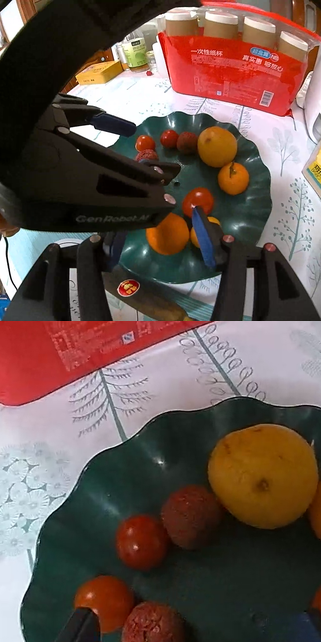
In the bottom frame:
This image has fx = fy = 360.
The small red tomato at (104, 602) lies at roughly 16.2 cm from the camera.
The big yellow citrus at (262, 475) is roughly 5.3 cm across.
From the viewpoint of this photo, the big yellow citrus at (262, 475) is 15.6 cm away.
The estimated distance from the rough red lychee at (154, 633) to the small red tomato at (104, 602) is 2.9 cm.
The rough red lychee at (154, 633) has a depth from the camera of 15.3 cm.
